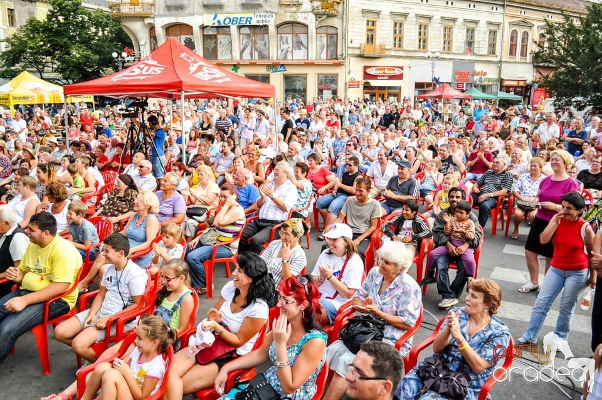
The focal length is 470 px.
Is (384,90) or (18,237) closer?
(18,237)

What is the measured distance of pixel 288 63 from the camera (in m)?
33.0

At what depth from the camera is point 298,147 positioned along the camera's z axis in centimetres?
891

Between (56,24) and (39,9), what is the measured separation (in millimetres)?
11273

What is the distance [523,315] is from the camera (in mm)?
4848

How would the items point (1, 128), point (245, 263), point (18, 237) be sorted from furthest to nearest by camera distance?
point (1, 128) > point (18, 237) > point (245, 263)

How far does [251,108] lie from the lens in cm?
1673

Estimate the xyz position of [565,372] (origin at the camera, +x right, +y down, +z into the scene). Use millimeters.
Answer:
(2153, 1399, 3848)

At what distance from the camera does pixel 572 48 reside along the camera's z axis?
1994cm

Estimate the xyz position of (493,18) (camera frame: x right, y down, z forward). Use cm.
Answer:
(1467, -1385, 3612)

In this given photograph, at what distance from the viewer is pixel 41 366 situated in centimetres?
403

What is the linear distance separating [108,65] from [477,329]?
133 ft

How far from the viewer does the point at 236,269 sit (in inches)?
139

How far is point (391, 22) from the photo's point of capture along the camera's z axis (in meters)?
33.2

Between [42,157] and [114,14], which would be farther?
[114,14]

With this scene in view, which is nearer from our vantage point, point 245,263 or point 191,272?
point 245,263

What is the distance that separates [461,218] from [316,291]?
8.46 feet

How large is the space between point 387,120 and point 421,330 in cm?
1429

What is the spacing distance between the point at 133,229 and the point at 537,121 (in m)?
13.2

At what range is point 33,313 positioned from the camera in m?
3.88

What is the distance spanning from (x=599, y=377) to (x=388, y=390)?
48.4 inches

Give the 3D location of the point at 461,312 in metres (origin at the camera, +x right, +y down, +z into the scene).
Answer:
(1.10, 0.77, 3.25)

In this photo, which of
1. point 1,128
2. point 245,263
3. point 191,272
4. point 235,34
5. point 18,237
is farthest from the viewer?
point 235,34
